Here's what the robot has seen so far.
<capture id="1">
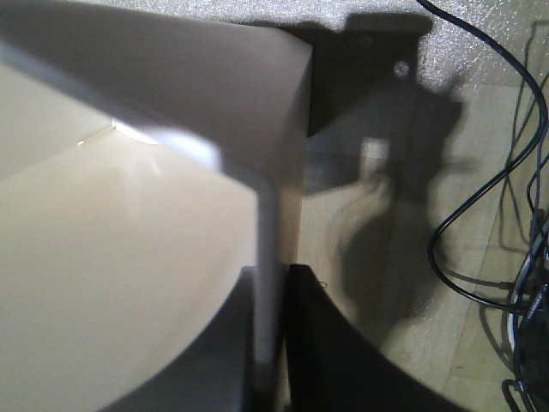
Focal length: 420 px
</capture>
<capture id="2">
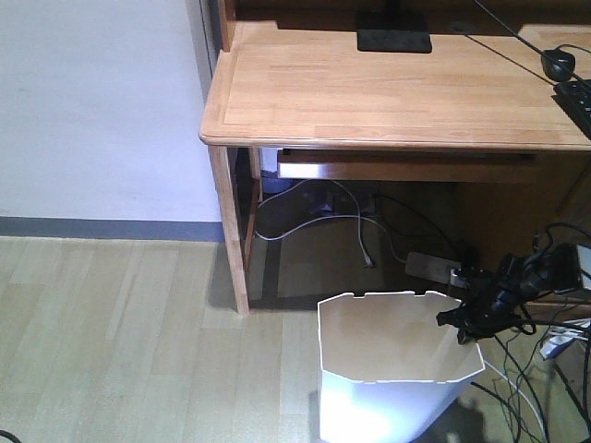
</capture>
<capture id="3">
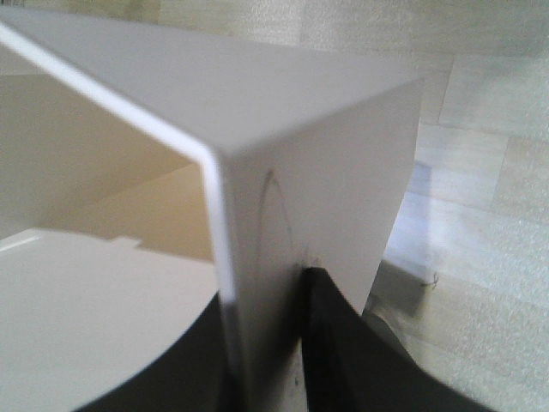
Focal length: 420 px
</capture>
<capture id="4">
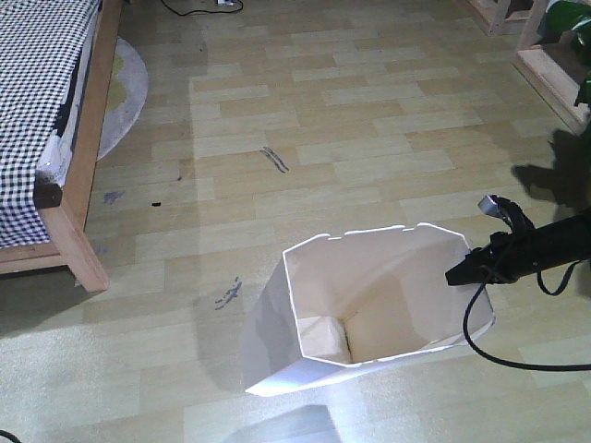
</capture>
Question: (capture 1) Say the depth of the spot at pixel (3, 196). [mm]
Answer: about 370 millimetres

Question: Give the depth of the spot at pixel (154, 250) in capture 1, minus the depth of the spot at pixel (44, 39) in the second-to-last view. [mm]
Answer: 226 millimetres

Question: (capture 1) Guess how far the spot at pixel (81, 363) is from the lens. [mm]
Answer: about 220 millimetres

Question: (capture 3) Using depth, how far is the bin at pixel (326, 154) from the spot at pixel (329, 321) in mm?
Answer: about 41 millimetres

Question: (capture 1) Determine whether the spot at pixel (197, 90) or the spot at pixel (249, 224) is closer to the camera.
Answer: the spot at pixel (197, 90)

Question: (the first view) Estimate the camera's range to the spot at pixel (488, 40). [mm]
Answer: about 482 millimetres

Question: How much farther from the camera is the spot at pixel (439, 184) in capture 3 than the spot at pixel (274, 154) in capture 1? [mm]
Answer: 649 millimetres

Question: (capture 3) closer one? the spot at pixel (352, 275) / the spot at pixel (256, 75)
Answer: the spot at pixel (256, 75)

